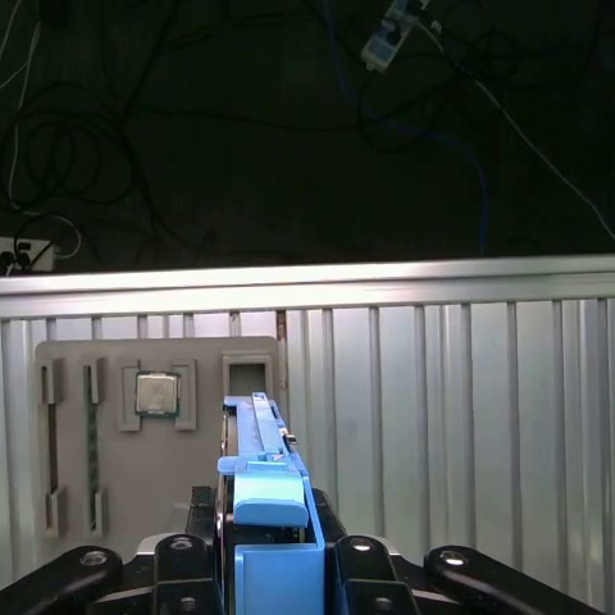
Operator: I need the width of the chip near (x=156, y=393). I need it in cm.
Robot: ~3.5 cm
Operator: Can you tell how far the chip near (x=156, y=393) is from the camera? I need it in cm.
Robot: ~41.8 cm
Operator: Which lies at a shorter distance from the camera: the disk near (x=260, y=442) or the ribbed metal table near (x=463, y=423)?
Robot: The disk
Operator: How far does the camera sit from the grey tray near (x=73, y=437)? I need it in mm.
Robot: ~428 mm
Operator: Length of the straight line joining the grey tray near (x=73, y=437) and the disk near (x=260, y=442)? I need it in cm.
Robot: ~30.8 cm
